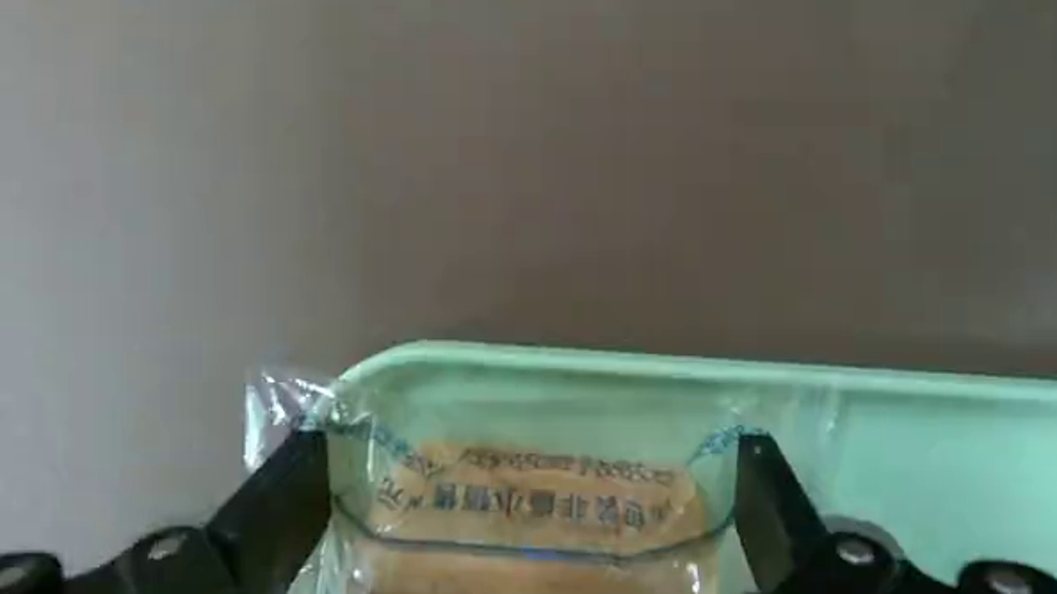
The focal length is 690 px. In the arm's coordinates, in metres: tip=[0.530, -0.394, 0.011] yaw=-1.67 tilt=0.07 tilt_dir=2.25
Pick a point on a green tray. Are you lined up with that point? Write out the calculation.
Green tray: at (974, 468)
Going straight down, the gripper lands at: (535, 445)
Offset right in the image ≈ 0.102 m
Offset up in the image ≈ -0.008 m
Image right, in the arm's axes = (cos(yaw), sin(yaw)) = (cos(-1.67), sin(-1.67)) = (-0.099, -0.995)
Image up, in the arm's axes = (-sin(yaw), cos(yaw)) = (0.995, -0.099)
Move = offset right · image right + offset up · image up = 0.102 · (-0.099, -0.995) + (-0.008) · (0.995, -0.099) = (-0.018, -0.101) m
Goal = tip + move = (0.530, -0.394) + (-0.018, -0.101) = (0.512, -0.495) m
Length of the move = √((-0.018)² + (-0.101)²) = 0.103 m
Lined up (within 0.02 m)? 0.103 ≥ 0.02, so no
